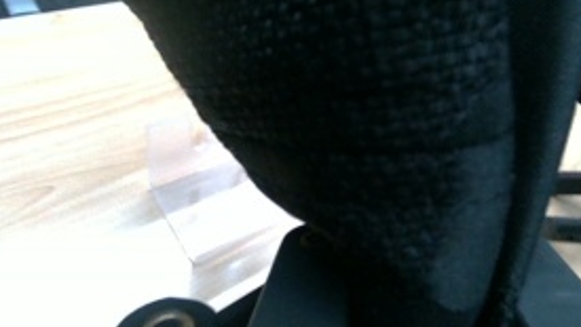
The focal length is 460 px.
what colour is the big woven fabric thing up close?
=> very dark, black or navy
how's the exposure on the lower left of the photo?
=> overexposed, washed out to white
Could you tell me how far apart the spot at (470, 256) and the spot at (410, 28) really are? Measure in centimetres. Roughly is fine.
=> 3 centimetres
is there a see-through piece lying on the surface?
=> yes, there's a clear, flat piece lying on it.
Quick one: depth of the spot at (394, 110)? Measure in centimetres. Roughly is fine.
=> 5 centimetres
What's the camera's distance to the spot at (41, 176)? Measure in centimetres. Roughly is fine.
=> 32 centimetres
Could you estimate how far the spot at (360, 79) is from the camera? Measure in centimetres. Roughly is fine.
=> 5 centimetres
